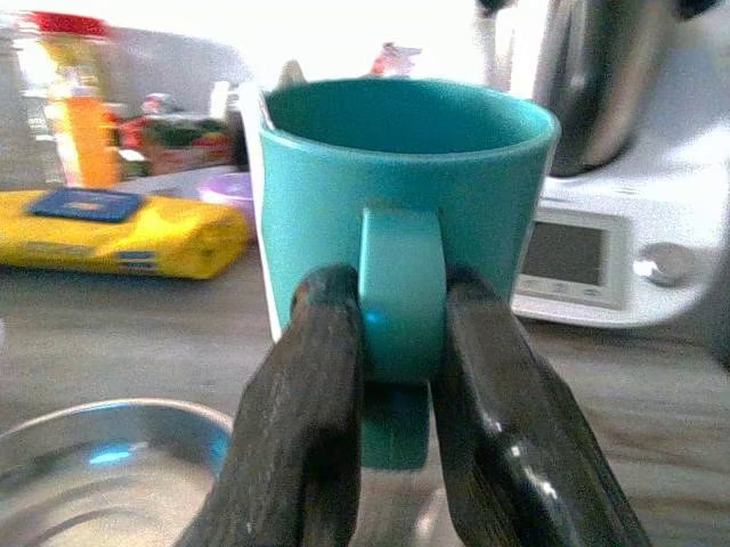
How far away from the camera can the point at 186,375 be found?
310 millimetres

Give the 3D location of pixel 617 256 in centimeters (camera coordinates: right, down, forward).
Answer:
(20.8, -0.8, 37.9)

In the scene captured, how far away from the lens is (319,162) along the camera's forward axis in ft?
0.31

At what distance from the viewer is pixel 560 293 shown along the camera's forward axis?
0.38m

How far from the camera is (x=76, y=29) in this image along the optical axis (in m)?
0.63

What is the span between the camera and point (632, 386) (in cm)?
33.1

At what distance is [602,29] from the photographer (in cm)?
34.0

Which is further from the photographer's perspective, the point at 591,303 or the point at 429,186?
the point at 591,303

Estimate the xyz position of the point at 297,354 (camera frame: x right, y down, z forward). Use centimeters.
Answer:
(-0.9, 1.2, 6.5)

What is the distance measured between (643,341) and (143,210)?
469mm

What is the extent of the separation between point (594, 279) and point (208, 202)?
379 mm

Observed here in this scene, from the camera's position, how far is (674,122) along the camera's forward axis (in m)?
0.41

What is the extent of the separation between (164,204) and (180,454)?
0.30 metres

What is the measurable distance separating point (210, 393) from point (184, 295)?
14.9 cm

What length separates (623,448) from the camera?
0.28 m

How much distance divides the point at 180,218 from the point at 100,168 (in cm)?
21.4

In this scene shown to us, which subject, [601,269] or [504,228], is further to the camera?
[601,269]

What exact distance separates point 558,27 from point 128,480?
1.378 feet

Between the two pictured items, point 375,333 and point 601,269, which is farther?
point 601,269

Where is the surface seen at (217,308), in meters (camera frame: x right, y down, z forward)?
(-0.127, 0.035, 0.398)

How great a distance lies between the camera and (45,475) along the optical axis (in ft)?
0.71

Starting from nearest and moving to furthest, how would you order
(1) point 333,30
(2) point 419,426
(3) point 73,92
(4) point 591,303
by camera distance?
(2) point 419,426
(4) point 591,303
(3) point 73,92
(1) point 333,30

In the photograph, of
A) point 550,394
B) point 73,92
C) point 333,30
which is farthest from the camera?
point 333,30
